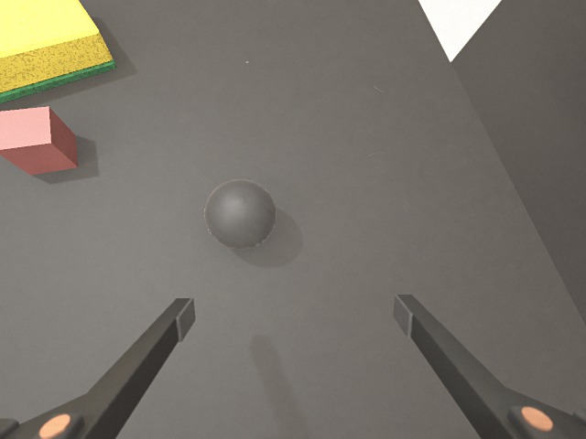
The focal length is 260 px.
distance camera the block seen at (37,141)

146 millimetres

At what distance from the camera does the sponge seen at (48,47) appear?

167 millimetres

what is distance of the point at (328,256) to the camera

181 millimetres

